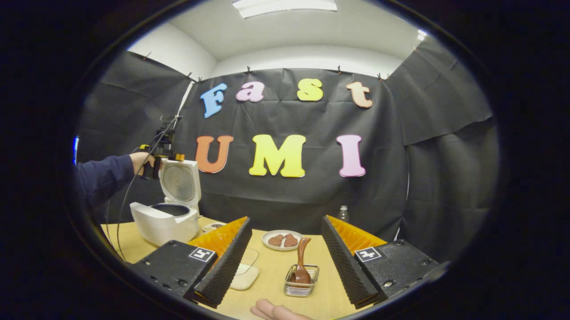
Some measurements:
<question>does the spot at pixel 195,200 sit closer to the lens than the brown wooden spoon seen at 301,270 does
Return a boolean.</question>
<answer>false</answer>
<question>What distance is the spot at pixel 261,207 from the camera at (inches)? A rough figure will do. Spell it out.</question>
<answer>thirty-three inches</answer>
<question>Determine whether the tan table seen at 271,259 or the spot at pixel 218,161 is closer to the camera.</question>
<answer>the tan table seen at 271,259</answer>
<question>From this vantage point, how far off is the spot at pixel 201,123 (inches)? A rough figure will do. Spell it out.</question>
<answer>thirty-six inches</answer>
<question>Compare the depth of the spot at pixel 311,72 and the spot at pixel 194,182; which is closer to the camera?</question>
<answer>the spot at pixel 194,182</answer>
<question>How far is the spot at pixel 332,67 from where the picture was taken (inches)? A rough figure will do. Spell it out.</question>
<answer>forty inches</answer>
